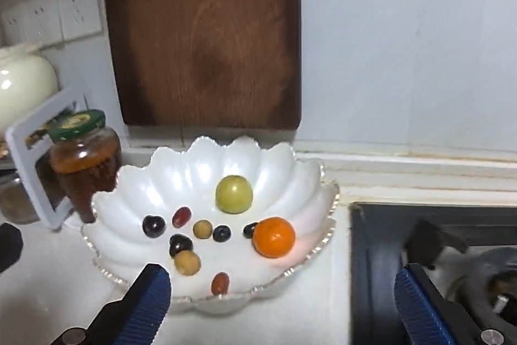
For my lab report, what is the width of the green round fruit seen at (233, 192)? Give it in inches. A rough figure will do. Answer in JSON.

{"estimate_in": 2}

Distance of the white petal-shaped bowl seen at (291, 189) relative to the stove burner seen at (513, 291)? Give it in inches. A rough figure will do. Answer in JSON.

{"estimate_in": 11}

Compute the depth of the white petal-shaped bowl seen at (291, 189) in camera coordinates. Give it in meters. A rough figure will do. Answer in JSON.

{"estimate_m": 0.44}

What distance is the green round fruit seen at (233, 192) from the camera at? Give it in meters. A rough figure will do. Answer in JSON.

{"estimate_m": 0.41}

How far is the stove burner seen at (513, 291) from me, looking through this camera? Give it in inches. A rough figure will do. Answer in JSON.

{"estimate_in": 9}

